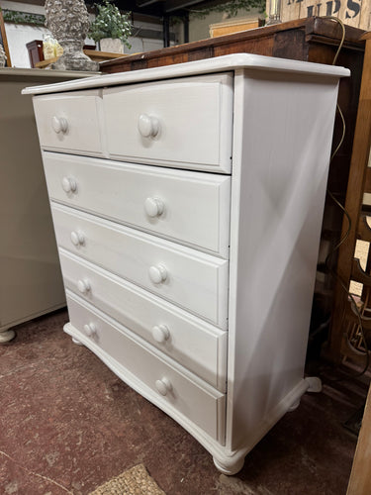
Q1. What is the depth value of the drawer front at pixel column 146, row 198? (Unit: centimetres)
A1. 130.0 centimetres

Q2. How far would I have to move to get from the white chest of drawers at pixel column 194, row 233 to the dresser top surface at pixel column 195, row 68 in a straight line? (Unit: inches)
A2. 14.8 inches

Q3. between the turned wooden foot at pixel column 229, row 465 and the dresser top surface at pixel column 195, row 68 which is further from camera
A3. the turned wooden foot

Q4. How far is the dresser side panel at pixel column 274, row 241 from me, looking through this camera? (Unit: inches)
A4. 49.3 inches

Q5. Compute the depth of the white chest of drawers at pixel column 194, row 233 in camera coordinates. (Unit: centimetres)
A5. 120.1 centimetres

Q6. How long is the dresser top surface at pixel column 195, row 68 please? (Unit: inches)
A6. 28.4 inches

